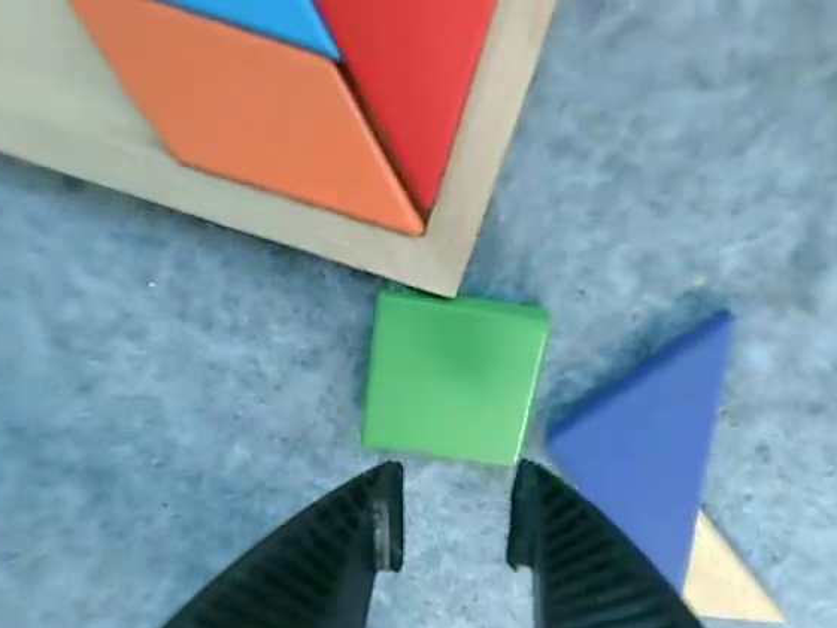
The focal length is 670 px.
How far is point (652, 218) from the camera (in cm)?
13.4
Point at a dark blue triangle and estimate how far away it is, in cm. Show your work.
Location: (649, 431)
Edge pixels: (556, 424), (709, 453)
Apparent span = sqrt((709 - 556)^2 + (453 - 424)^2) = 156 px
Real span ≈ 3.2 cm
Distance from the camera = focal length * real span / apparent span = 670 * 3.2 / 156 = 13.7 cm
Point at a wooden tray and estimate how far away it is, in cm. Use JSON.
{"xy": [478, 196], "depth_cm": 12.4}
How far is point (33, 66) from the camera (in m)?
0.124
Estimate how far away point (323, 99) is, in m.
0.118
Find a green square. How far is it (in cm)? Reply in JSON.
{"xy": [455, 372], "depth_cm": 13.8}
